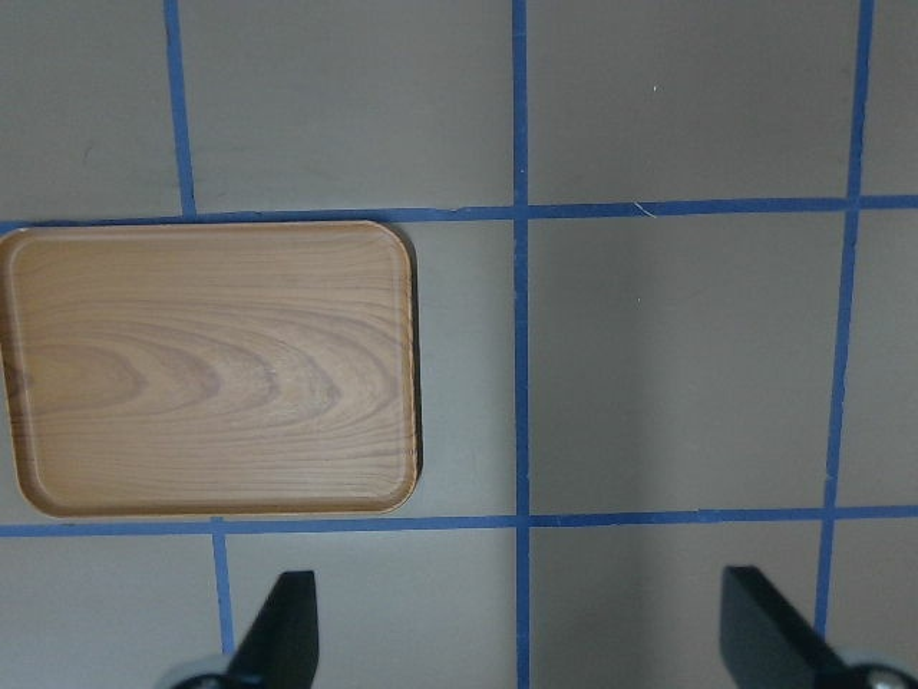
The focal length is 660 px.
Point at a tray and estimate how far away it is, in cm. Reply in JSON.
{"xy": [198, 369], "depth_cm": 50.5}
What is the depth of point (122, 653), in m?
0.548
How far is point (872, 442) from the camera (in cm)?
51.4
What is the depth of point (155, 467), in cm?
51.9
